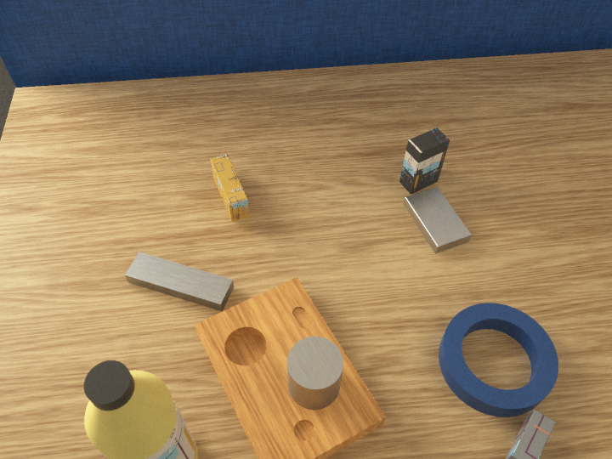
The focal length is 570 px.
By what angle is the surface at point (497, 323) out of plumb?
Approx. 1 deg
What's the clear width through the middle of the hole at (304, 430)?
Approx. 19 mm
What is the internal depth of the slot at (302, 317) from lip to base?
Approx. 4 mm
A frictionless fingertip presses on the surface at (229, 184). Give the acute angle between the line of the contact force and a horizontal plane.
Approx. 90 deg
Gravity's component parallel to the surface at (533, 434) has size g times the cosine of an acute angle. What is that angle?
Approx. 90 deg
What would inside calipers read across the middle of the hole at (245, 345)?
Approx. 42 mm
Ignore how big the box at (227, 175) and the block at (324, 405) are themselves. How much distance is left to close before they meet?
Approx. 115 mm
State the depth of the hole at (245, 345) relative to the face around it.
Approx. 17 mm
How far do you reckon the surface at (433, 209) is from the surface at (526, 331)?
Approx. 180 mm
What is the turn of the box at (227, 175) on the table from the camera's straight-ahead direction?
Approx. 23 deg
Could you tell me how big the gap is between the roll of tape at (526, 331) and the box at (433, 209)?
Approx. 84 mm
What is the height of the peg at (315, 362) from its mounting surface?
Approx. 53 mm
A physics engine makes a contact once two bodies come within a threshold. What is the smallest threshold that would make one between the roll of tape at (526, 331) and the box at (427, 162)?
Approx. 176 mm
